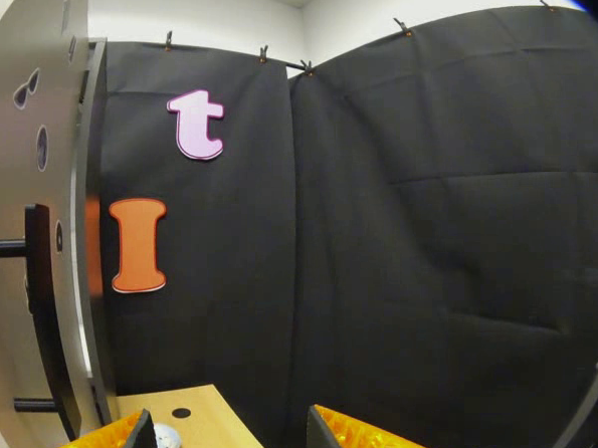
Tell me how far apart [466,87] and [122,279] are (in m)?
0.502

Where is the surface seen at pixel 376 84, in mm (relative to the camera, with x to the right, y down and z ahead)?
(118, -222, 411)

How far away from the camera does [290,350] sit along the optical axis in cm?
50.5

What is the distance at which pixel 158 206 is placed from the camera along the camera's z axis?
1.270 ft

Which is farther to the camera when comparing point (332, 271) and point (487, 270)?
point (332, 271)

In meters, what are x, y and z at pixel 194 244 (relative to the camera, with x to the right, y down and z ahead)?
(-0.140, 0.030, 0.417)

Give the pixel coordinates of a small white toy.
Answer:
[166,446]

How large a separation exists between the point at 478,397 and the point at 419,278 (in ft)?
0.587

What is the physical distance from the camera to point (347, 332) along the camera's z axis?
17.31 inches

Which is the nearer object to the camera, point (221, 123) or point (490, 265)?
point (490, 265)

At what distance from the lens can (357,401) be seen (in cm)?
40.8

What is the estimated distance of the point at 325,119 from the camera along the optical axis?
1.683 feet

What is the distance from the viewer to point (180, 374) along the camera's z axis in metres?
0.393

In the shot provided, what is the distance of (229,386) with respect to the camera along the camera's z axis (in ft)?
1.432

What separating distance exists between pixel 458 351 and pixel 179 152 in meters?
0.451

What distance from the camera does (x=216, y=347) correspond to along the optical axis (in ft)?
1.401

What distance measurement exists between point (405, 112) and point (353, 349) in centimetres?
37.0
